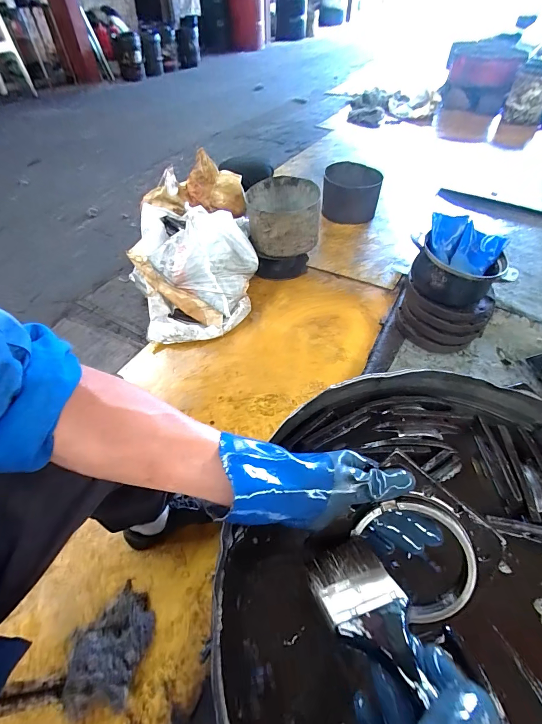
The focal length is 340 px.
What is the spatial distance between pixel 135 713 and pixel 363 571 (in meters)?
0.581

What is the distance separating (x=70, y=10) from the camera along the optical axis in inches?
73.46

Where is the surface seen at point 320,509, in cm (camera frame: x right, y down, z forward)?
(4.8, 14.5, 33.7)

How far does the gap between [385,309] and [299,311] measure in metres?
0.309

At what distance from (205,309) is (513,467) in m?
0.957

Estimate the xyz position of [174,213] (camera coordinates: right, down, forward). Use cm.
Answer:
(-33.5, -51.6, 118.9)

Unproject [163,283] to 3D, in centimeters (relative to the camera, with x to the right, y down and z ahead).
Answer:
(-36.1, -26.4, 114.9)

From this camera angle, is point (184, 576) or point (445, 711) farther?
point (184, 576)

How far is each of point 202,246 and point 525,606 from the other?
114.0cm

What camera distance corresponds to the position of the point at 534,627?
38.0 centimetres

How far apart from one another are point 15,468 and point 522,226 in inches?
79.98

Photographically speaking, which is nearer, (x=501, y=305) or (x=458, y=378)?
(x=458, y=378)

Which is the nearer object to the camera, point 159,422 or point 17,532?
point 159,422

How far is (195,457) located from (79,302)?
1147 mm

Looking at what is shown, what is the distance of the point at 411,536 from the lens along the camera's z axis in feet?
1.213

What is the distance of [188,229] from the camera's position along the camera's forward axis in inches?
44.76

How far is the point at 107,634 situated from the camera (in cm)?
62.7

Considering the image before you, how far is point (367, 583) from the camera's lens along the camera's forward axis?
298 mm

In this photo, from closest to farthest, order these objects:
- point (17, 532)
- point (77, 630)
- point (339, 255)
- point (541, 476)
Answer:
point (17, 532)
point (541, 476)
point (77, 630)
point (339, 255)

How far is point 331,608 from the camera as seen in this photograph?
0.278 m

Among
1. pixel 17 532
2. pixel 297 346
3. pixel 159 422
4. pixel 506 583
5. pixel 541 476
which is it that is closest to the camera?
pixel 159 422

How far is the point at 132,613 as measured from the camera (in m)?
0.656

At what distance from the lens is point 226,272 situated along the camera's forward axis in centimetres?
120.6
